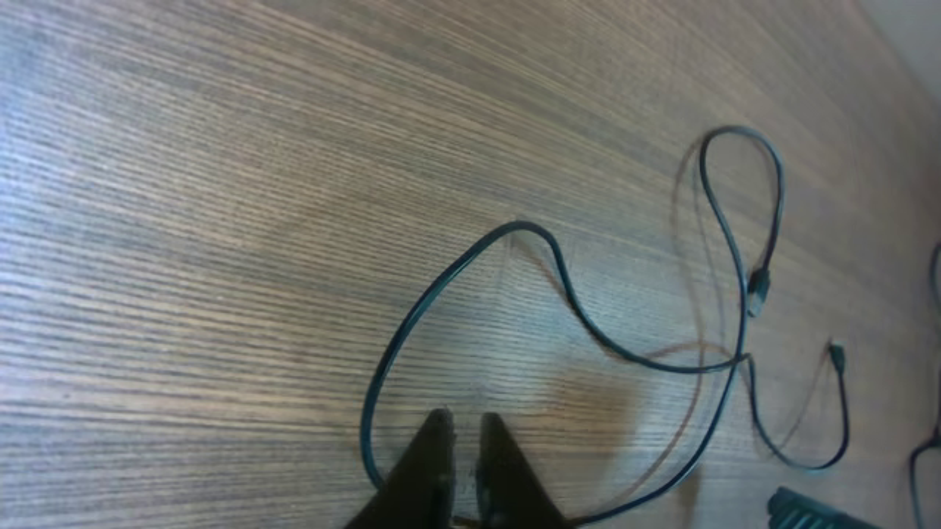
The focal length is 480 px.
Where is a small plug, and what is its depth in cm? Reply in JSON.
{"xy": [759, 281], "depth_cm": 31.3}
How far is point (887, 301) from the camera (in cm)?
44.0
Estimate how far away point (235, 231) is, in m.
0.153
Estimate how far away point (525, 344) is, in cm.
21.4
